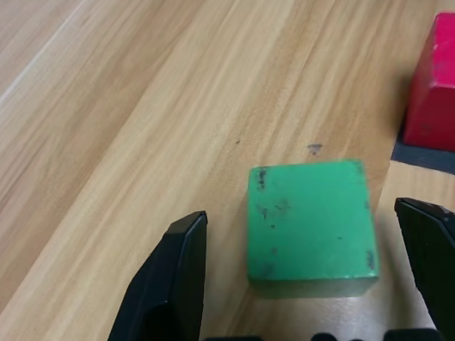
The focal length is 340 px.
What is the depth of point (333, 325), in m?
0.13
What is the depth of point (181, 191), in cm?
16.1
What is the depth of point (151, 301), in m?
0.08
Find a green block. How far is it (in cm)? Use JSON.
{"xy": [310, 220], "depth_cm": 11.5}
